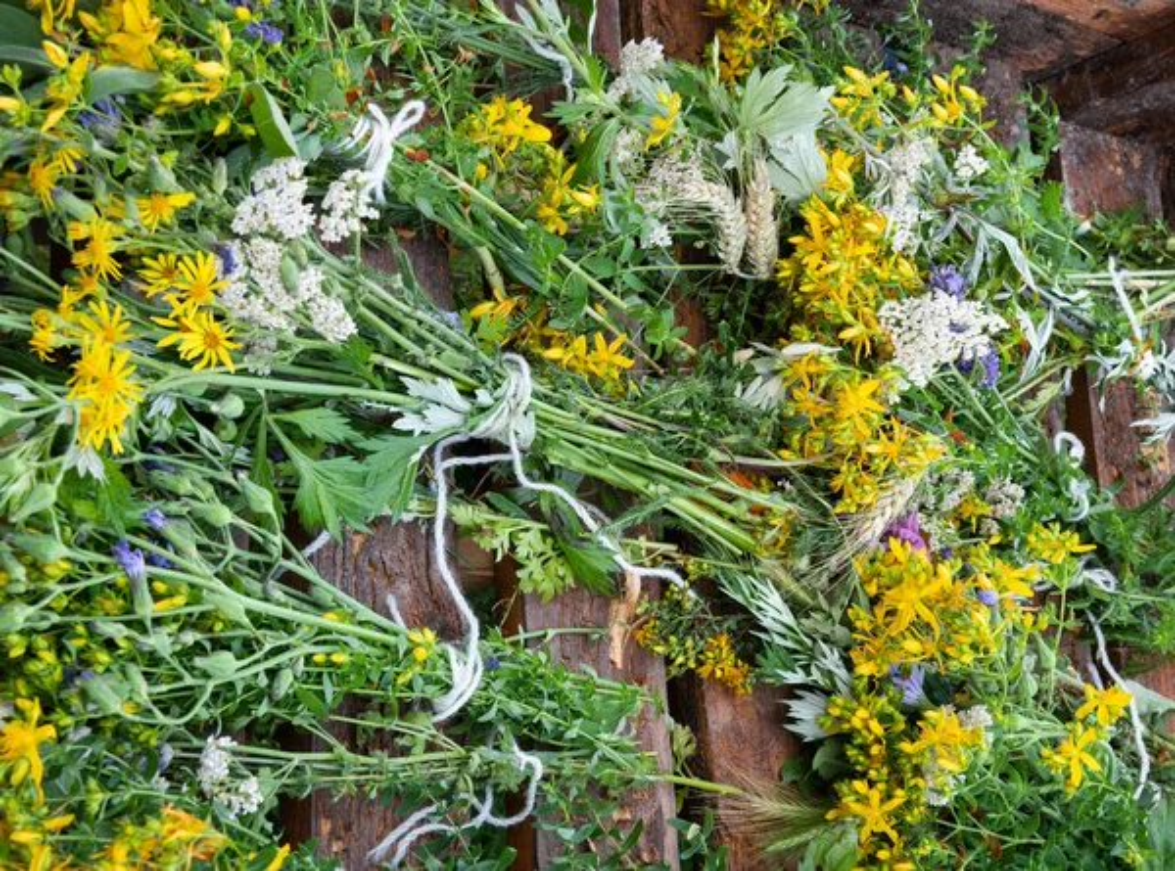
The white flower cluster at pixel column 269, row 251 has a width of 61 millimeters.
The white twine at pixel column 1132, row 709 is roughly 3 millimeters across.
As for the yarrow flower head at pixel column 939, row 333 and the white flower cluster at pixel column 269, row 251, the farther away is the yarrow flower head.
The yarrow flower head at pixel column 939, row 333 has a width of 63 millimeters.
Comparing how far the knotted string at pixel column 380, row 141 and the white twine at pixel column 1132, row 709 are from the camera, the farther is the white twine.
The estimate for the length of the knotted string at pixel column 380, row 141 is 48 millimeters.
